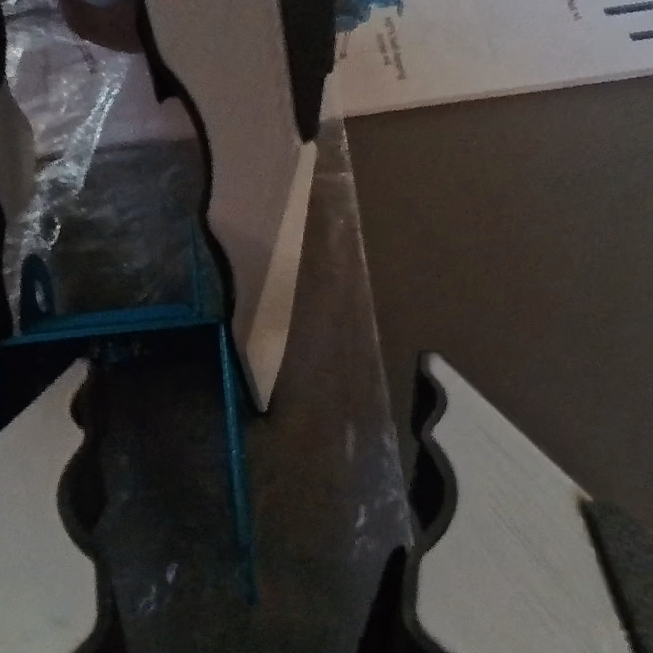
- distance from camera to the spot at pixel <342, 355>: 16.9 cm
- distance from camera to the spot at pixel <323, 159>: 19.6 cm
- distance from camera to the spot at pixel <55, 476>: 8.8 cm
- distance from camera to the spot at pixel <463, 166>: 19.8 cm
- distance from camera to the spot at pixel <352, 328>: 17.2 cm
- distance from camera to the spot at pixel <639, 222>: 19.3 cm
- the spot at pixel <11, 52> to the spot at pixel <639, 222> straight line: 20.3 cm
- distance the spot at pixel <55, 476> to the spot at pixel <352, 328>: 9.9 cm
